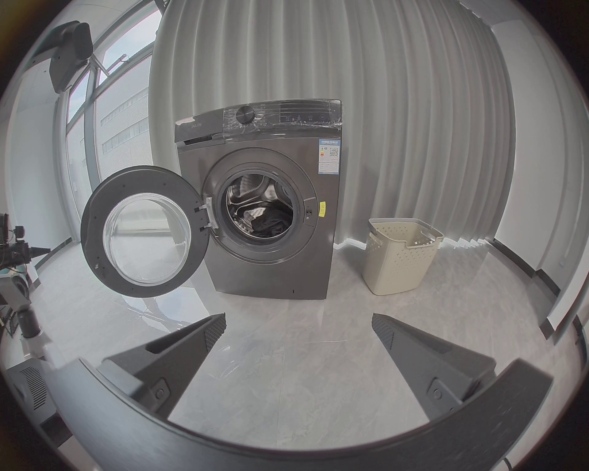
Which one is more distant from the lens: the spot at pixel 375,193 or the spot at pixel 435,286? The spot at pixel 375,193
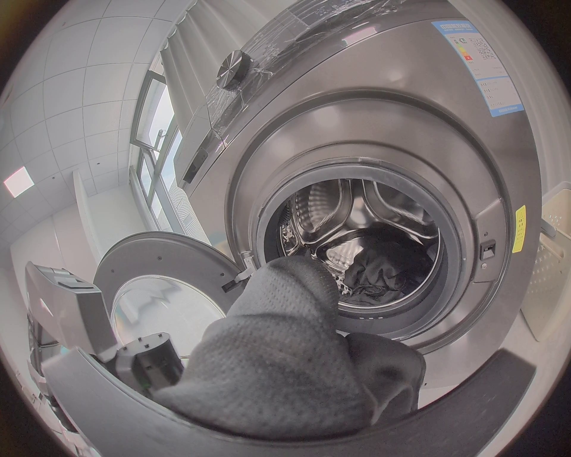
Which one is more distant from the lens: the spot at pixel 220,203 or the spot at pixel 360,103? The spot at pixel 220,203
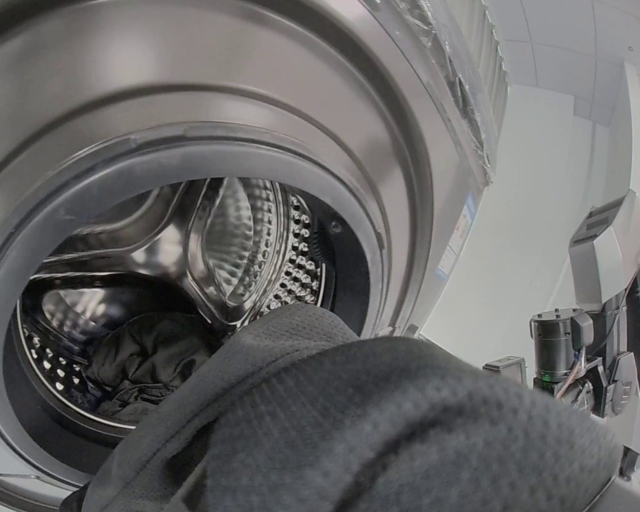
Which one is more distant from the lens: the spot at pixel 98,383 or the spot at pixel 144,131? The spot at pixel 98,383
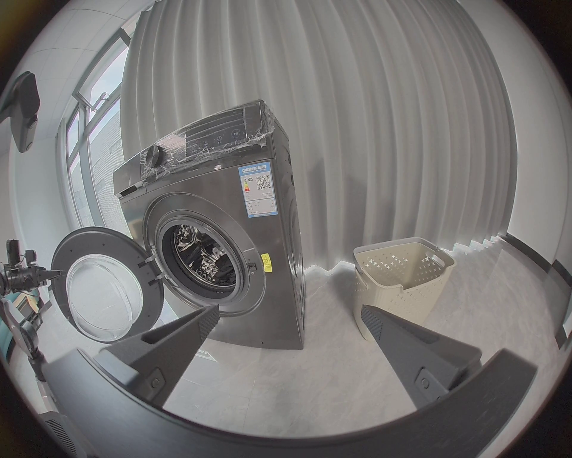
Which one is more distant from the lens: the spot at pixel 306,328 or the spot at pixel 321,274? The spot at pixel 321,274
